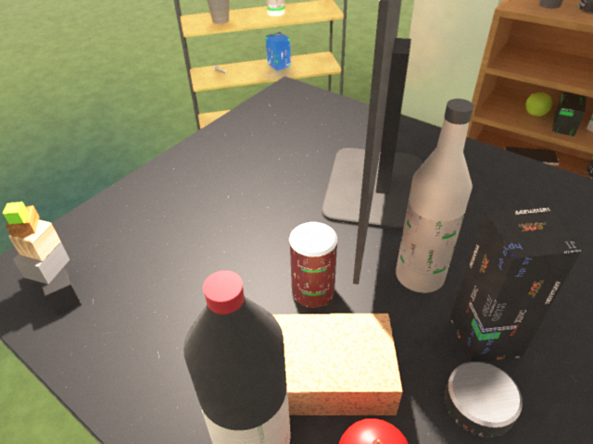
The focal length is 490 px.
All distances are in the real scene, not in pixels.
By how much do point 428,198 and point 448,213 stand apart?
0.035 meters

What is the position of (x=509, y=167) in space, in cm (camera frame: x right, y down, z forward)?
(41.7, -10.6, 97.4)

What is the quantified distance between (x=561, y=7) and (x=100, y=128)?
2.048 metres

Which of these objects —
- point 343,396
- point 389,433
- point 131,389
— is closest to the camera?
point 389,433

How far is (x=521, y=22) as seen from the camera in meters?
1.483

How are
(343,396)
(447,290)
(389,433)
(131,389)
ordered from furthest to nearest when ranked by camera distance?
(447,290)
(131,389)
(343,396)
(389,433)

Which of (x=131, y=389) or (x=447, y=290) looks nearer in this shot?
(x=131, y=389)

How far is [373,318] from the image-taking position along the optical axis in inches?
25.47

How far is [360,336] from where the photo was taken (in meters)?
0.628

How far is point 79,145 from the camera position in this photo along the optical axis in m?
2.343

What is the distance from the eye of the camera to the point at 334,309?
734mm

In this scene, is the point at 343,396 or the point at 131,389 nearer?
the point at 343,396

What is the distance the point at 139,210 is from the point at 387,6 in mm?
634

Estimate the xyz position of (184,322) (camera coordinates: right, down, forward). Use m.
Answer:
(-0.166, 0.150, 0.721)

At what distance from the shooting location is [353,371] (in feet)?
1.942

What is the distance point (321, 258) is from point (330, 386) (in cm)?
16.6

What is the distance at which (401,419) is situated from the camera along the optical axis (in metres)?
0.611

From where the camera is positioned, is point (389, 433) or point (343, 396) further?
point (343, 396)

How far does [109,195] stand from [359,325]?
569mm

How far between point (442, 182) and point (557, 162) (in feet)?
3.883

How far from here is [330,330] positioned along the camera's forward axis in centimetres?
63.4

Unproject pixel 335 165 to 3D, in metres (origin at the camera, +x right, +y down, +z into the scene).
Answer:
(0.078, -0.114, 0.977)

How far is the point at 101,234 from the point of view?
2.823ft
